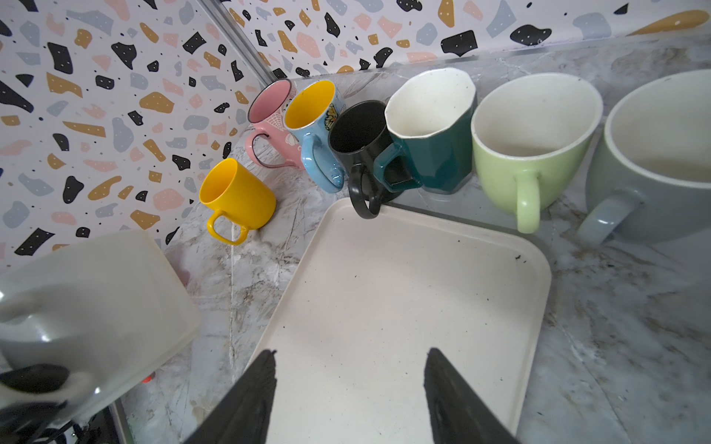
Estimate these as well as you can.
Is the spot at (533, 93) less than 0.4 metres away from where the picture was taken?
Yep.
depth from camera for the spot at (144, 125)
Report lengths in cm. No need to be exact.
About 56 centimetres.
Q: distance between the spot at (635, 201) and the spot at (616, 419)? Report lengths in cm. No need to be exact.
About 14 centimetres.
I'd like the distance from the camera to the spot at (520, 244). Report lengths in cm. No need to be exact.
About 24 centimetres.
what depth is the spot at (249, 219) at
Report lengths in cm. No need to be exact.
About 42 centimetres.
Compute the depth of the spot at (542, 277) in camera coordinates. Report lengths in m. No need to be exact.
About 0.22 metres.
